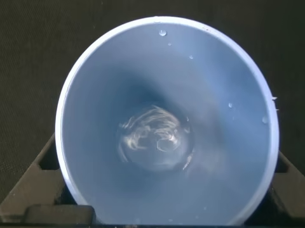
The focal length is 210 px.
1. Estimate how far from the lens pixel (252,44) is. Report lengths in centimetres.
21.8cm
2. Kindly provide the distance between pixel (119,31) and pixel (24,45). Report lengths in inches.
6.5in
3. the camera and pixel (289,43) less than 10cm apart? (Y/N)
N
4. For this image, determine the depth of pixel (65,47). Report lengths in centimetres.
19.6cm
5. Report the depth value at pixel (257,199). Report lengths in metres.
0.072m
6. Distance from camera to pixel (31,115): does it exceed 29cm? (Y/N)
N
